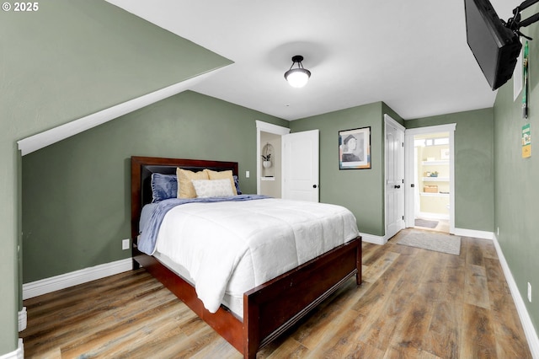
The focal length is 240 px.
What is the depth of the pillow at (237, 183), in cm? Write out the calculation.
Edges: (234, 174), (239, 194)
Real span ≈ 31.6 cm
Span in the image = √((239 − 234)² + (194 − 174)²) = 21 px
Distance from the camera = focal length × real span ÷ span in the image = 240 × 31.6 ÷ 21 = 361.1 cm
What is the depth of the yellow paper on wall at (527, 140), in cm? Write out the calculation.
Edges: (526, 123), (526, 158)
Real span ≈ 24.0 cm
Span in the image = 158 − 123 = 35 px
Distance from the camera = focal length × real span ÷ span in the image = 240 × 24.0 ÷ 35 = 164.6 cm
